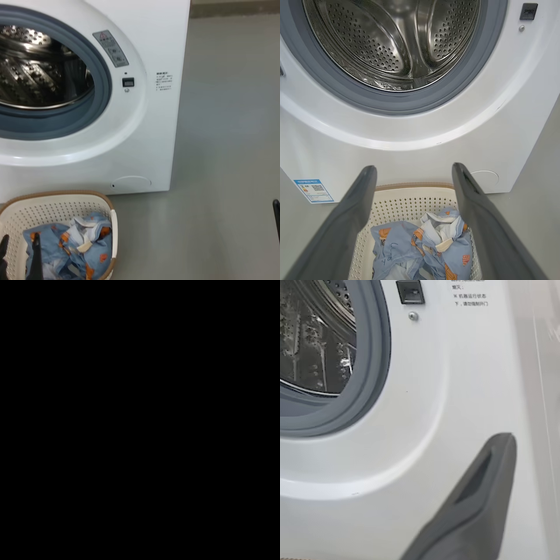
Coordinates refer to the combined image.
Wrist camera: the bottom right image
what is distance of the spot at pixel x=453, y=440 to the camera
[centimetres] Around 43.6 centimetres.
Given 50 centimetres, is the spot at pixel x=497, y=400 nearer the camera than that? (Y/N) Y
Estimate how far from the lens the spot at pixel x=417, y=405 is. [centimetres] Approximately 45.4 centimetres.
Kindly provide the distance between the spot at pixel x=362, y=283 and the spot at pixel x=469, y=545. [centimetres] Looks like 35.9 centimetres.
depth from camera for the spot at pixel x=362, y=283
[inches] 15.9 inches, roughly.
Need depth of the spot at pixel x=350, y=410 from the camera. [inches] 19.6 inches from the camera.
